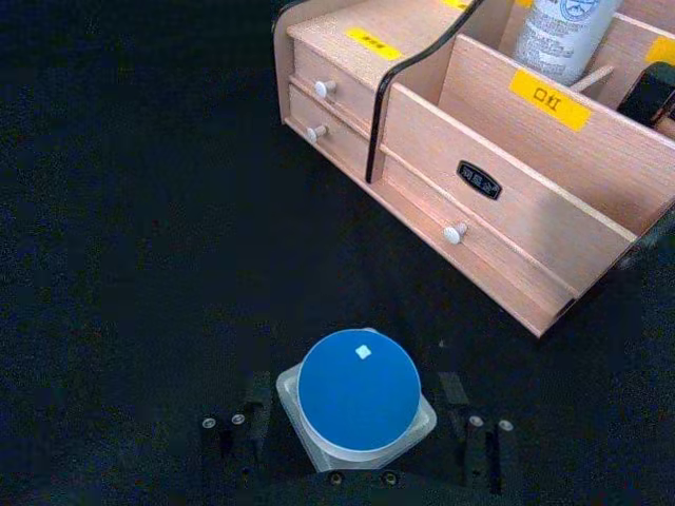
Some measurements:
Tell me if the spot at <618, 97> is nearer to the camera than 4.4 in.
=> no
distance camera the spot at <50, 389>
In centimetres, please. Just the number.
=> 23
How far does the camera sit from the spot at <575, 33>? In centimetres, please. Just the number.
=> 23
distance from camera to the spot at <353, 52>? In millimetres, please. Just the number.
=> 291
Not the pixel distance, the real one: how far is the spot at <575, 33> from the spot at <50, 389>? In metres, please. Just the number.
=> 0.35
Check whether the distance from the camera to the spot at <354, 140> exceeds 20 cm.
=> yes
